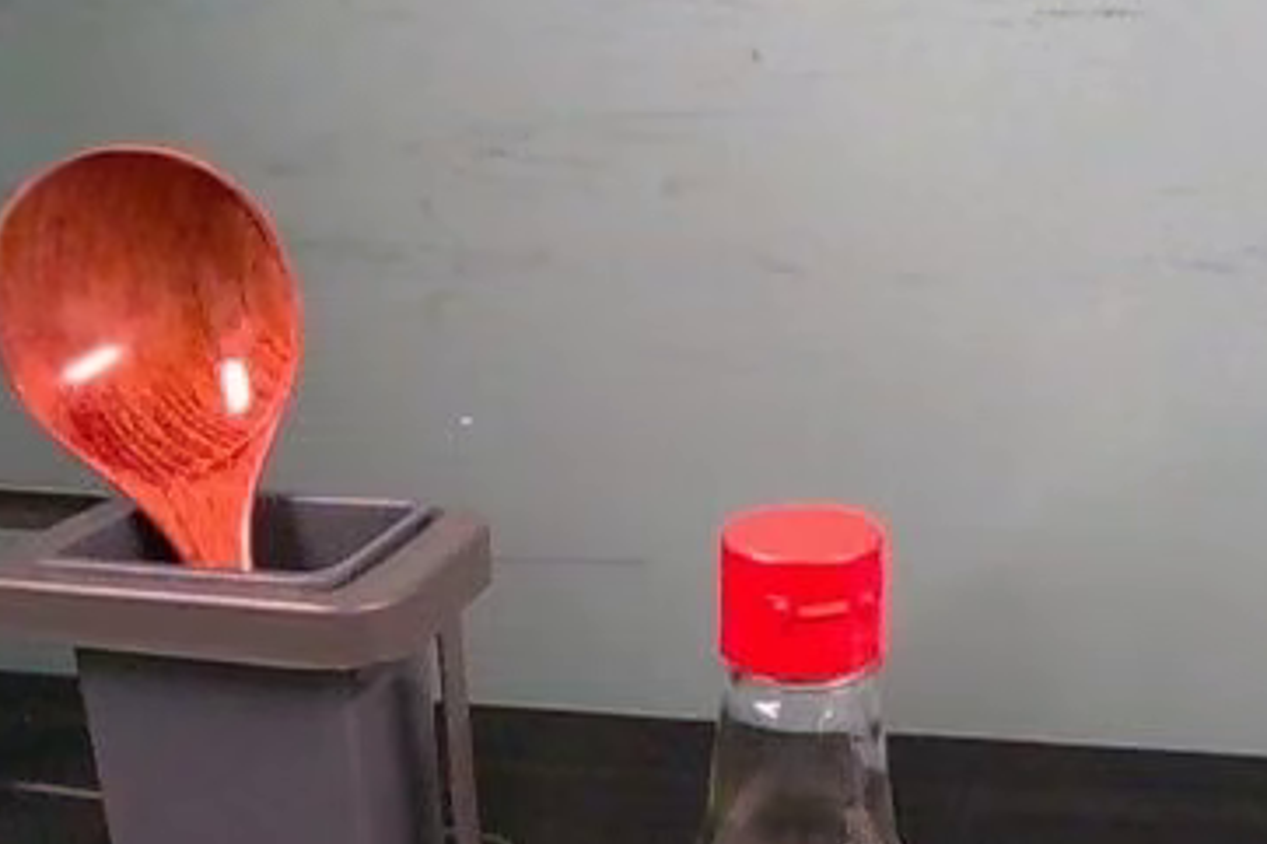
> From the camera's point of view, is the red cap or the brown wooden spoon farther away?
The brown wooden spoon.
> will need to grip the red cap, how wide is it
~2.7 cm.
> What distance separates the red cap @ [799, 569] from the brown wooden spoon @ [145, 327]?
~14.9 cm.
